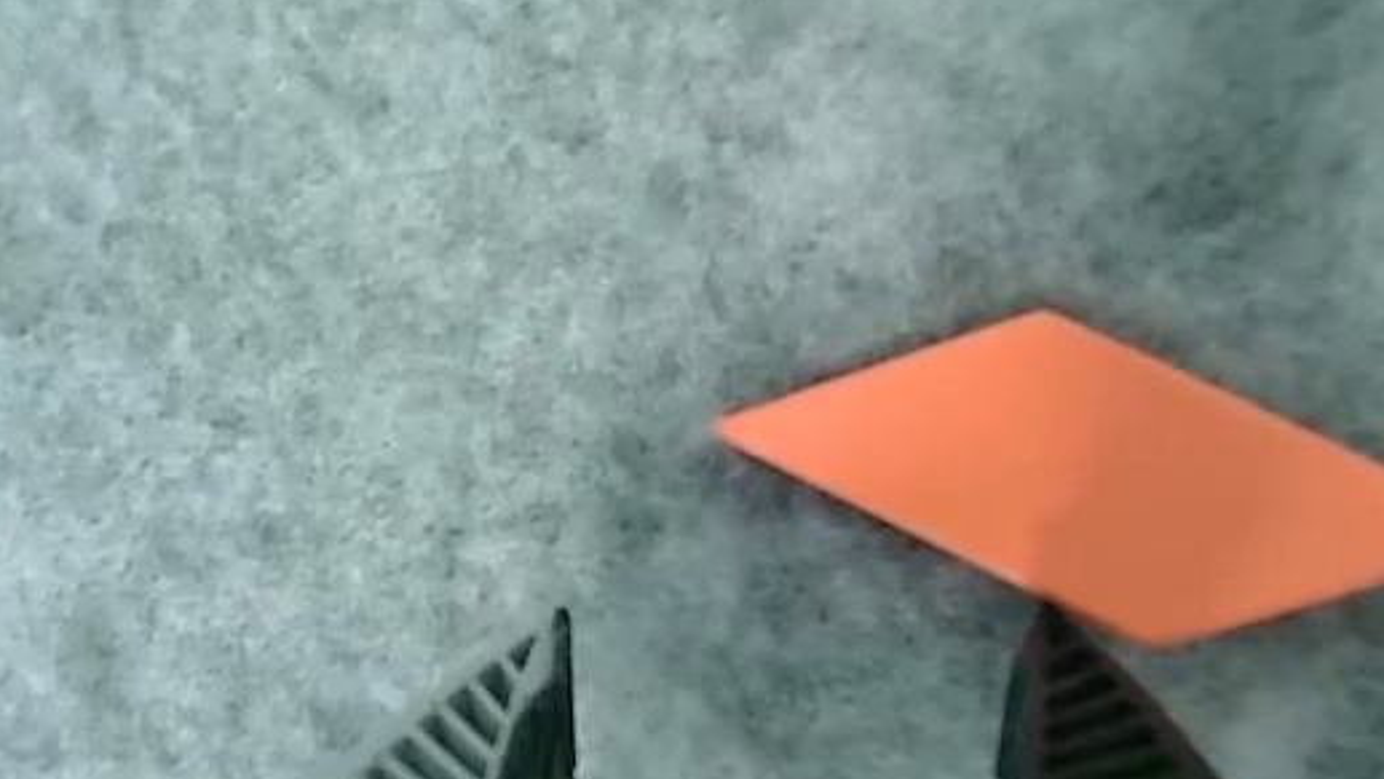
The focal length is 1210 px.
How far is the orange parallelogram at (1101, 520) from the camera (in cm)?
11.8
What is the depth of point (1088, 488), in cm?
11.8
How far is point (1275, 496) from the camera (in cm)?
11.5
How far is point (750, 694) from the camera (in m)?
0.131
